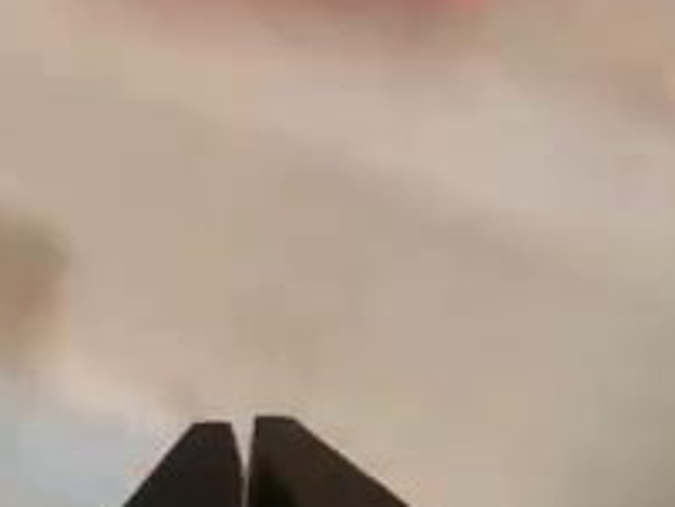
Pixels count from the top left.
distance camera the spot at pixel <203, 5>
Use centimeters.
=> The camera is 30 cm from the spot at pixel <203, 5>.
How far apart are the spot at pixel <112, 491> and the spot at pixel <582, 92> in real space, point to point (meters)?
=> Estimated: 0.17 m.
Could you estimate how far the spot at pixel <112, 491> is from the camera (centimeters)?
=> It's roughly 31 cm from the lens.
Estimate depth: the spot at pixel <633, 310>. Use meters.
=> I'd say 0.32 m.
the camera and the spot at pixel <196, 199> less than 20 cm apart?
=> no
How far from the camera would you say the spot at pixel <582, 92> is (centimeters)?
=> Roughly 31 cm.
